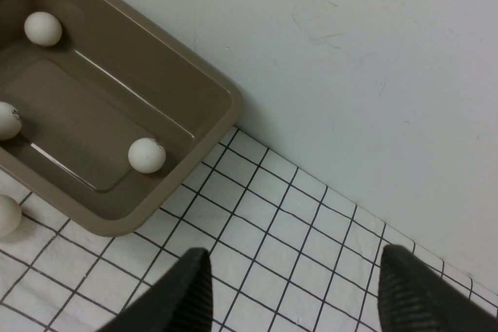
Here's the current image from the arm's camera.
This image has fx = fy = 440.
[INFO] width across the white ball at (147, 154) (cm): 3.9
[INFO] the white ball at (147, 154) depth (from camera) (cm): 48.3
